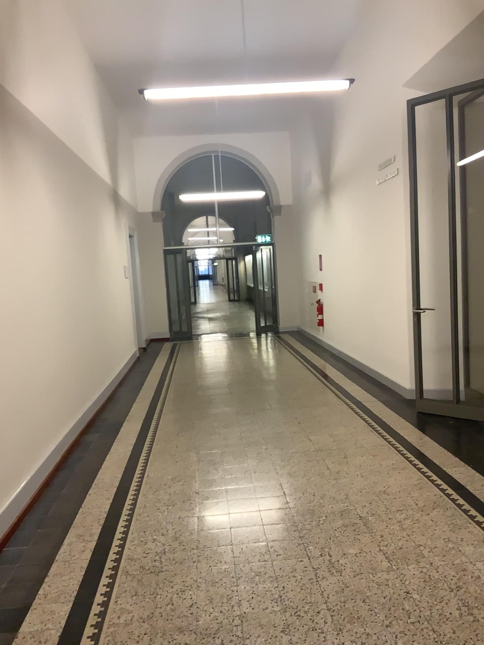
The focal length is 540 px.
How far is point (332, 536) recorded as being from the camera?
3.07 metres

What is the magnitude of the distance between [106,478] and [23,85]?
10.6ft

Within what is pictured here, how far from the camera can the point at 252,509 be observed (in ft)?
11.4

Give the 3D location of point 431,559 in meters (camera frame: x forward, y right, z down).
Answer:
(2.78, 0.98, 1.26)

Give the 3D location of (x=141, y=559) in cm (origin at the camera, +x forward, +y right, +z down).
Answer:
(295, -55, 134)

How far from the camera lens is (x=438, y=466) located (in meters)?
3.98

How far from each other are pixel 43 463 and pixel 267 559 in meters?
2.00

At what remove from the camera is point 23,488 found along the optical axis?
3410mm

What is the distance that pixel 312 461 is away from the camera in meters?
4.27

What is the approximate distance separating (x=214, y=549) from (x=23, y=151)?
315cm

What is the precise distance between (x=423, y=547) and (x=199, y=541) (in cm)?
124

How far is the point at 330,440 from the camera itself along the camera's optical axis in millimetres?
4707

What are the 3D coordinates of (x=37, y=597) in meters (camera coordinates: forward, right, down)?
(2.65, -1.00, 1.39)

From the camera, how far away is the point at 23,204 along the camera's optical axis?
4.07 meters

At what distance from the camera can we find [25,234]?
161 inches

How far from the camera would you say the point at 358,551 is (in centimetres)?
289
